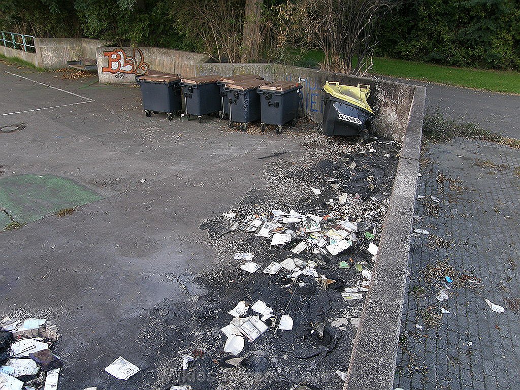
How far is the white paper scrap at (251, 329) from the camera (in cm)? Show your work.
Edge pixels: (242, 319), (259, 336)
Actual size ≈ 24.4 cm
Apparent size = √((259 - 242)² + (336 - 319)²) = 24 px
Focal length ≈ 400 px
Depth = focal length × actual size / apparent size = 400 × 24.4 / 24 = 406.7 cm
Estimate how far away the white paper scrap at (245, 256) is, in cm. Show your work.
Edge pixels: (233, 256), (254, 257)
Actual size ≈ 27.1 cm
Apparent size = √((254 - 233)² + (257 - 256)²) = 21 px
Depth = focal length × actual size / apparent size = 400 × 27.1 / 21 = 516.2 cm
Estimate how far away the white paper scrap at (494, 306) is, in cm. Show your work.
Edge pixels: (484, 300), (504, 310)
Actual size ≈ 26.4 cm
Apparent size = √((504 - 484)² + (310 - 300)²) = 22 px
Depth = focal length × actual size / apparent size = 400 × 26.4 / 22 = 480.0 cm
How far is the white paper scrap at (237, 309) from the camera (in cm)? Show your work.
Edge pixels: (232, 316), (246, 304)
Actual size ≈ 19.4 cm
Apparent size = √((246 - 232)² + (316 - 304)²) = 18 px
Depth = focal length × actual size / apparent size = 400 × 19.4 / 18 = 431.1 cm
